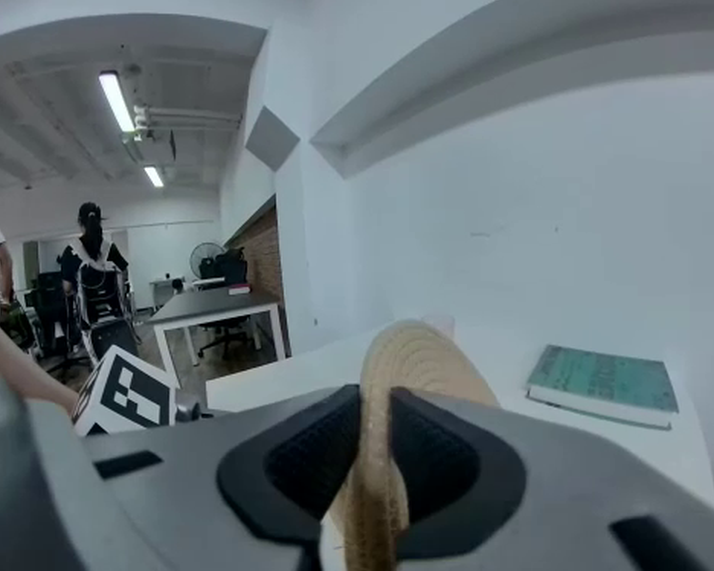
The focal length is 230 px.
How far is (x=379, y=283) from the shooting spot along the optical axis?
84.4 cm

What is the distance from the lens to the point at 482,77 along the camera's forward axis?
38.2 centimetres

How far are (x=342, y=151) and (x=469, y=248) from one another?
695mm

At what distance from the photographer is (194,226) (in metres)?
4.913

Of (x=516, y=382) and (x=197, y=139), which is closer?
(x=516, y=382)

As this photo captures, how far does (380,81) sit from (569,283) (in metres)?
0.669

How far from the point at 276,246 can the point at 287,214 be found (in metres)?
0.997

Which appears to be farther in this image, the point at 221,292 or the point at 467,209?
the point at 221,292

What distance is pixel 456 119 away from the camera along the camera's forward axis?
1.550 ft

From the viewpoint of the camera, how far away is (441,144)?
1.729 ft

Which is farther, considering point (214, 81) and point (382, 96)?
point (214, 81)

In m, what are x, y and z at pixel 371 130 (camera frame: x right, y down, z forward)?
(0.046, -0.562, 0.731)

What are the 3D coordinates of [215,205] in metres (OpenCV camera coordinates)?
(-3.473, -1.909, 4.989)

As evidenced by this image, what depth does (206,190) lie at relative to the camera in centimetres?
486.2

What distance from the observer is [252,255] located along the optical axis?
2889 mm

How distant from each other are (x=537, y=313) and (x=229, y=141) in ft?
15.112

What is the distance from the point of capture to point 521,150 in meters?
0.374

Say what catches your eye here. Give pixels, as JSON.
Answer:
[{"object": "lid", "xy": [418, 353]}]
